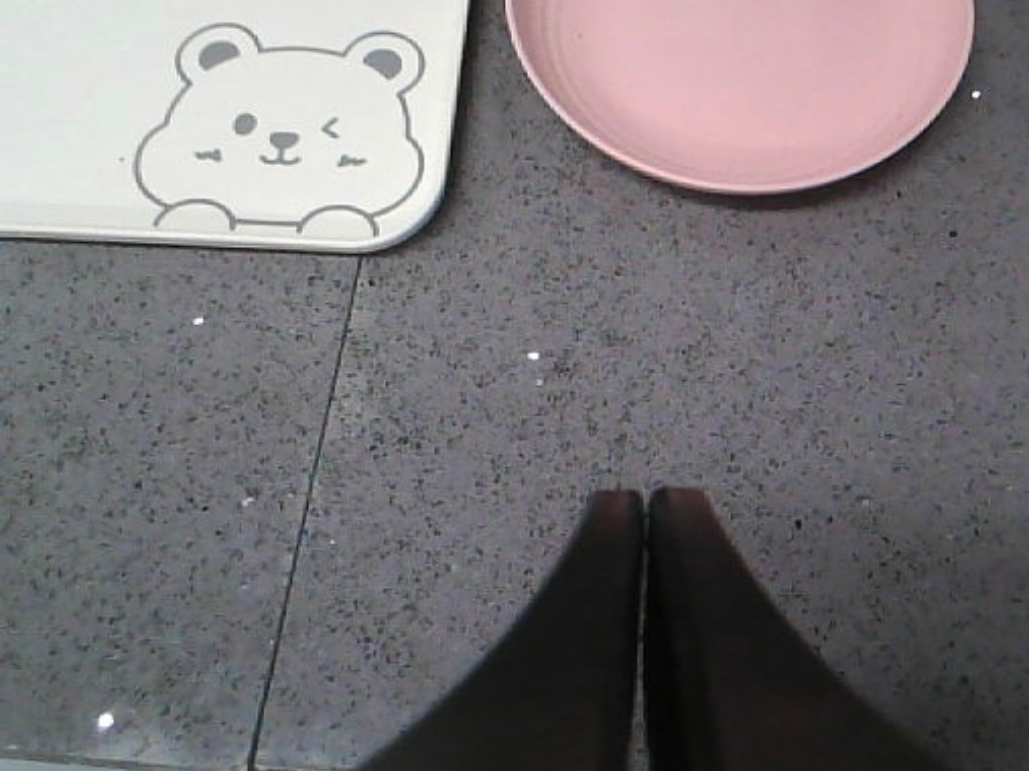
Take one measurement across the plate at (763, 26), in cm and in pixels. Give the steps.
Real size ≈ 19.3 cm
Edge pixels: (510, 26), (973, 26)
Size in pixels = 973 - 510 = 463 px
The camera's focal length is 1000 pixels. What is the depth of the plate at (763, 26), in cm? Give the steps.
Distance = focal length × real size / size in pixels = 1000 × 19.3 / 463 = 41.7 cm
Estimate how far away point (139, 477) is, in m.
0.365
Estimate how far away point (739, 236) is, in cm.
41.0
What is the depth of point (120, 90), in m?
0.426
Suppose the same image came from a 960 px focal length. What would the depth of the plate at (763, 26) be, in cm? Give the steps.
Distance = focal length × real size / size in pixels = 960 × 19.3 / 463 = 40.0 cm
